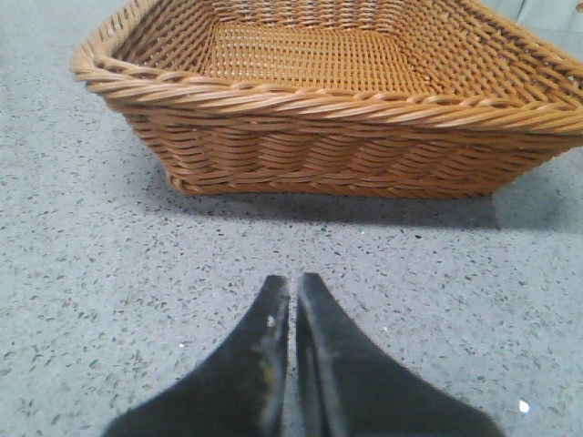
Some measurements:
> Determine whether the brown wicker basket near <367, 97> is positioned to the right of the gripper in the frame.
Yes.
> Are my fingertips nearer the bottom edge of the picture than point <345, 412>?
No.
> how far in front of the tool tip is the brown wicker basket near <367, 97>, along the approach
Estimated 8.5 centimetres.
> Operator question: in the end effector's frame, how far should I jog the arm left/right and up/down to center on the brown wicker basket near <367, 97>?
You'd move 3.2 centimetres right and 4.7 centimetres up.
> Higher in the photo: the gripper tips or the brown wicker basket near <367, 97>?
In the photo, the brown wicker basket near <367, 97> appears higher than the gripper tips.
